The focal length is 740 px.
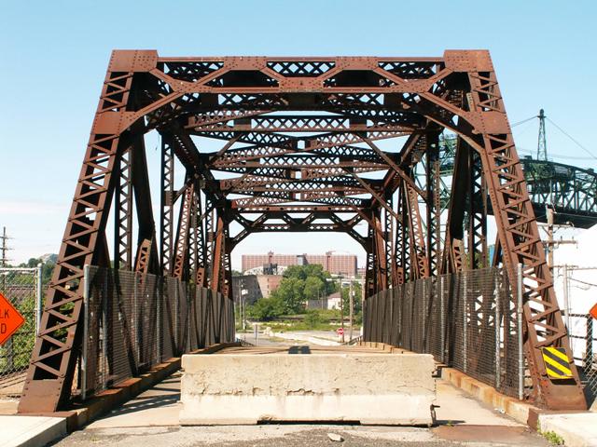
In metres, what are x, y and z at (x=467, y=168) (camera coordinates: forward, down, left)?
(16.58, -1.24, -3.78)

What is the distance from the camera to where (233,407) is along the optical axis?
10609 millimetres

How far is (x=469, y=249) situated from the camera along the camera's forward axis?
55.1 ft

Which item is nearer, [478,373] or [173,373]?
[478,373]

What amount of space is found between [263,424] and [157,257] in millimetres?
9165

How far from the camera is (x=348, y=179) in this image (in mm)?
31359

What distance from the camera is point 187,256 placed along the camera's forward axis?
77.8 ft

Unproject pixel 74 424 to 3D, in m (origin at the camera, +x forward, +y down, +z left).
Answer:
(10.24, 2.77, 3.09)

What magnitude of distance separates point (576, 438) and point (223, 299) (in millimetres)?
27462

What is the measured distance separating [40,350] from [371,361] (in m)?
4.97

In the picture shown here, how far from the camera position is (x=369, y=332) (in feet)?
118

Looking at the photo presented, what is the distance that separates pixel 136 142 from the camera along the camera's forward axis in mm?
16438

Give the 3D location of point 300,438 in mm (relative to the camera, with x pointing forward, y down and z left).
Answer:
(9398, 2718, -29)

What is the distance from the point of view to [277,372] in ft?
35.0

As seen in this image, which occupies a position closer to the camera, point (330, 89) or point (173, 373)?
point (330, 89)

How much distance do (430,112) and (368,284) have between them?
2446 centimetres

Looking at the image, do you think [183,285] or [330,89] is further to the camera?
[183,285]

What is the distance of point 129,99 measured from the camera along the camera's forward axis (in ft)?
47.5

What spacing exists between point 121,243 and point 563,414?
9.90 meters

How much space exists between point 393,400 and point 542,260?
362cm

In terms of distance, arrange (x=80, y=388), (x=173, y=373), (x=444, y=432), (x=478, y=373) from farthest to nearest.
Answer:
(x=173, y=373) → (x=478, y=373) → (x=80, y=388) → (x=444, y=432)

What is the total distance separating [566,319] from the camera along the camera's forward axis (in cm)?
1236

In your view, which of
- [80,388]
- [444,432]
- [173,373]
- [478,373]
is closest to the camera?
[444,432]
